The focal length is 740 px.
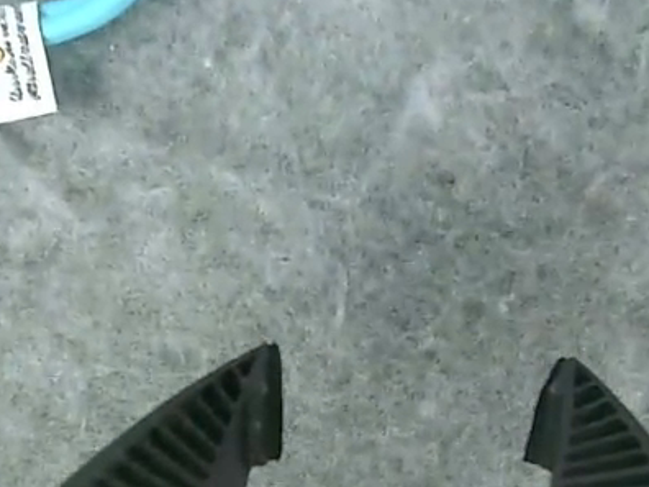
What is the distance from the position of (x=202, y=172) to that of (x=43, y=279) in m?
0.045

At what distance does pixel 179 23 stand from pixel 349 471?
4.68 inches

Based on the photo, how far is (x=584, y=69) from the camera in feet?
0.635

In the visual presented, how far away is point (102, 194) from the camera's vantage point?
0.177m

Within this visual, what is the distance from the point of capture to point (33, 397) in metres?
0.177

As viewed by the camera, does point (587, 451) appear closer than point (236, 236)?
Yes

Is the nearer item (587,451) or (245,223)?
(587,451)

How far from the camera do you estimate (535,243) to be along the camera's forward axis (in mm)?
194

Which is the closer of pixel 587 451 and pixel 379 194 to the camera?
pixel 587 451

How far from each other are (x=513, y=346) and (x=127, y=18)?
0.416 ft

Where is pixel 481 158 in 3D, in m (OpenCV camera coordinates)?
(0.040, -0.022, 0.191)

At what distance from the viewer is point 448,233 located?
190mm

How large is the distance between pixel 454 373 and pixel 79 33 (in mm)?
122

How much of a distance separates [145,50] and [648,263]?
142mm

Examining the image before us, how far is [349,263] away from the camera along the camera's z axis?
18.7 cm

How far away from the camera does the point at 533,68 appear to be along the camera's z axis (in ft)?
0.628

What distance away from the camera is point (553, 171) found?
7.63 inches

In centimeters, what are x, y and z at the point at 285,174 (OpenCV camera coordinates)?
(-1.0, -1.7, 18.3)

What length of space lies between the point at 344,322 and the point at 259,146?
0.049 meters

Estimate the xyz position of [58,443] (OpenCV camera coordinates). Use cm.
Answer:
(-6.4, 4.8, 17.9)

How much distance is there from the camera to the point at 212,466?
0.332 feet
